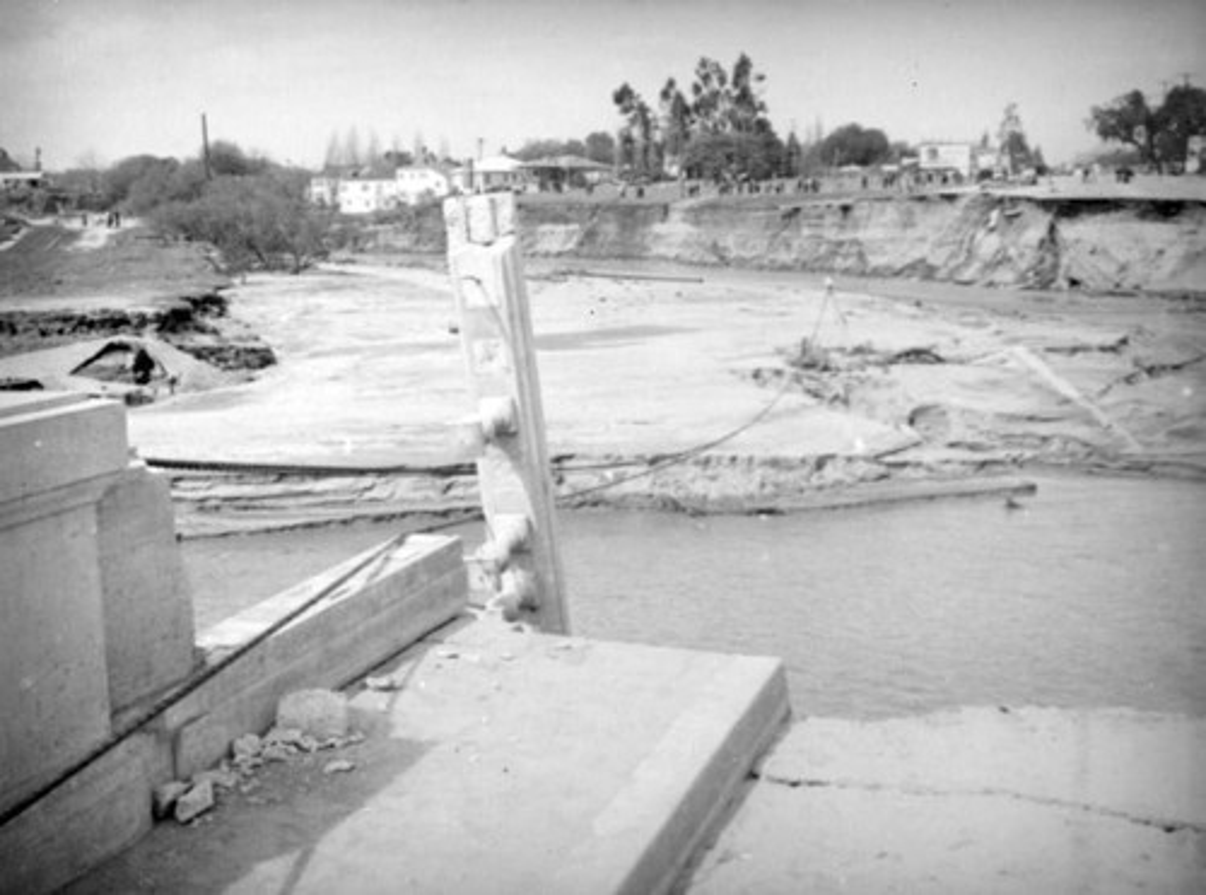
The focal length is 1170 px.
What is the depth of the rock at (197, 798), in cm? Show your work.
Endpoints: (175, 820), (213, 784)
Actual span ≈ 18.7 cm
Span in pixels = sqrt((213 - 175)^2 + (820 - 784)^2) = 52 px
Depth = focal length * actual span / span in pixels = 1170 * 18.7 / 52 = 420.8 cm
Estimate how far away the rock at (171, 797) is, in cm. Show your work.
Endpoints: (179, 780), (156, 820)
Actual span ≈ 16.2 cm
Span in pixels = sqrt((179 - 156)^2 + (820 - 780)^2) = 46 px
Depth = focal length * actual span / span in pixels = 1170 * 16.2 / 46 = 412.0 cm
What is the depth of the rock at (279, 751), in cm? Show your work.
Endpoints: (262, 752), (297, 750)
Actual span ≈ 13.8 cm
Span in pixels = sqrt((297 - 262)^2 + (752 - 750)^2) = 35 px
Depth = focal length * actual span / span in pixels = 1170 * 13.8 / 35 = 461.3 cm
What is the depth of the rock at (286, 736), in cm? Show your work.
Endpoints: (265, 736), (304, 739)
Actual span ≈ 15.6 cm
Span in pixels = sqrt((304 - 265)^2 + (739 - 736)^2) = 39 px
Depth = focal length * actual span / span in pixels = 1170 * 15.6 / 39 = 468.0 cm
